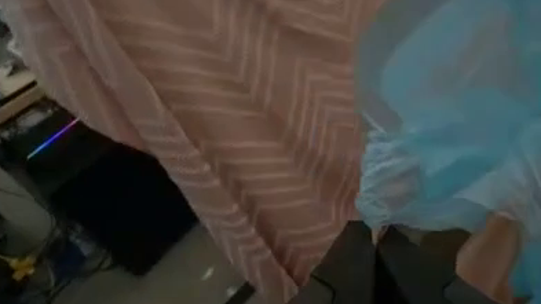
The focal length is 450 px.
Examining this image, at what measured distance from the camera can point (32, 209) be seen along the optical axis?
254.0 centimetres

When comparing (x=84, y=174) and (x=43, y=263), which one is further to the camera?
(x=43, y=263)

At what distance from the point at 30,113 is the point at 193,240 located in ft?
3.153

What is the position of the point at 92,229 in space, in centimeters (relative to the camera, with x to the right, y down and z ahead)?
(-70.5, 31.3, 190.3)

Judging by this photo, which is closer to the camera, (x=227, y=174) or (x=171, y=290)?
(x=227, y=174)

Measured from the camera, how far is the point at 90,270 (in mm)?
2252

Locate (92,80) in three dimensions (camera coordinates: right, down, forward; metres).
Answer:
(-0.333, -0.136, 0.907)

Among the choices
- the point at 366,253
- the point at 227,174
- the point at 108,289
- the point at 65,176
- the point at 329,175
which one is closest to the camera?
the point at 366,253

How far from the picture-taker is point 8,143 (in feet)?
7.200

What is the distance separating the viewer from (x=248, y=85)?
1062 millimetres

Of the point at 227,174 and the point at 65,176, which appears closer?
the point at 227,174

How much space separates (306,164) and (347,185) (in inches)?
6.84

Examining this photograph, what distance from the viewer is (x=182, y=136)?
0.978 m

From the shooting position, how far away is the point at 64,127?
2.218 meters

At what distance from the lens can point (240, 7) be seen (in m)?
1.006

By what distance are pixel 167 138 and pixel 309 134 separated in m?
0.389

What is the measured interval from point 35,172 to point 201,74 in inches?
50.99

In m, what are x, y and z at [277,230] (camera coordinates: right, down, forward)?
(0.022, 0.209, 1.194)

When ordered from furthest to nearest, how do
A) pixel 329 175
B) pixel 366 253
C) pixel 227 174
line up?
pixel 329 175 → pixel 227 174 → pixel 366 253

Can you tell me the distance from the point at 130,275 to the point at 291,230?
1184mm

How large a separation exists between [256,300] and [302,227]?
58.3 centimetres

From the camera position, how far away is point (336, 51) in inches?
46.62

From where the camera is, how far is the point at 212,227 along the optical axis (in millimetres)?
1134
